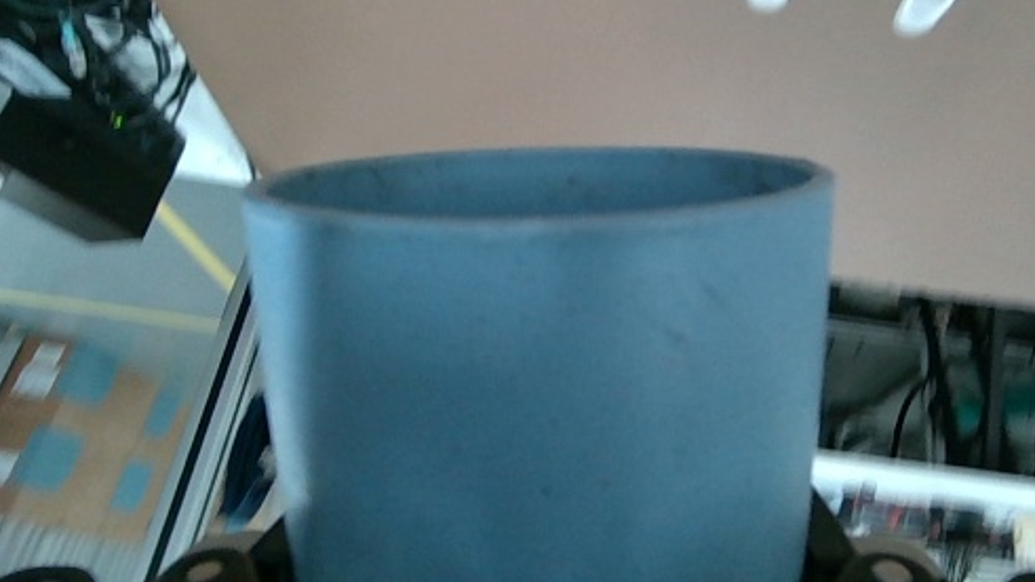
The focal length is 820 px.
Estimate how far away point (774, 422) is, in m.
0.093
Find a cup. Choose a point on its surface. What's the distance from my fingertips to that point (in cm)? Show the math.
Where the fingertips would meet: at (570, 505), depth ≈ 16.4 cm
Cup: at (542, 401), depth ≈ 8.0 cm
Ahead = object depth - fingertip depth = 8.0 - 16.4 = -8.4 cm
Right of the fingertips ≈ 0.3 cm
Down from the fingertips ≈ -4.2 cm
Straight-line distance = √(ahead² + right² + down²) = √((-8.4)² + 0.3² + (-4.2)²) = 9.4 cm
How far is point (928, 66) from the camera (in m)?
0.620
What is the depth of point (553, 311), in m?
0.078
